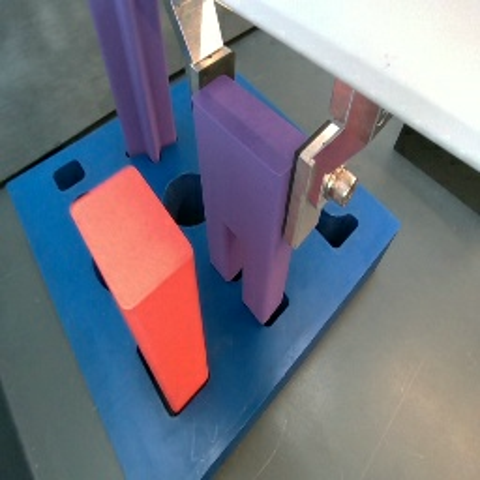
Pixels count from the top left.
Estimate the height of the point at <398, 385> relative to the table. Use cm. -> Around 0.0cm.
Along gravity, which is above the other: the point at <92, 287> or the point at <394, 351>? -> The point at <92, 287>.
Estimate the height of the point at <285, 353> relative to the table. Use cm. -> Around 4.9cm.
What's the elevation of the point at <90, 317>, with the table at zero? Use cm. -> Around 4.9cm.
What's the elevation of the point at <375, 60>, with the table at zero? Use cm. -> Around 19.5cm.
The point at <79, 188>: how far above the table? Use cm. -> Around 4.9cm.
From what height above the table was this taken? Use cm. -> Around 22.9cm.
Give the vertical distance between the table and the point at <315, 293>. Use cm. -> Around 4.9cm.
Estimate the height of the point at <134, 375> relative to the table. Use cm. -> Around 5.0cm.
